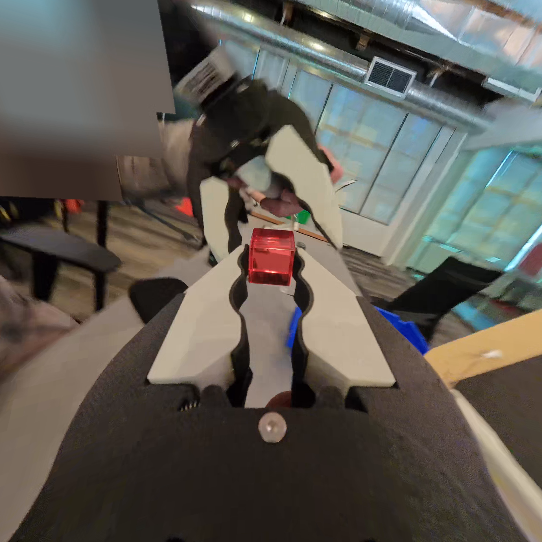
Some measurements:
Please estimate how far the point at (512, 121) lies from the point at (455, 191).
[A] 5.53 metres [B] 1.43 metres [C] 2.25 metres [D] 3.53 metres
B
depth from camera for the point at (230, 22)
[A] 1.17 metres [B] 3.44 metres [C] 1.68 metres [D] 2.41 metres
B
Less than 7 metres from the camera: is that where the point at (512, 121) is?
[A] Yes [B] No
A
depth check: the point at (5, 498) vs the point at (422, 257), which is farther
[A] the point at (5, 498) [B] the point at (422, 257)
B
Which one is closer to the lens, the point at (455, 191) or the point at (450, 273), in this image?
[A] the point at (450, 273) [B] the point at (455, 191)
A
Give me the range from the camera to the point at (518, 109).
[A] 1.99 metres [B] 3.21 metres
B
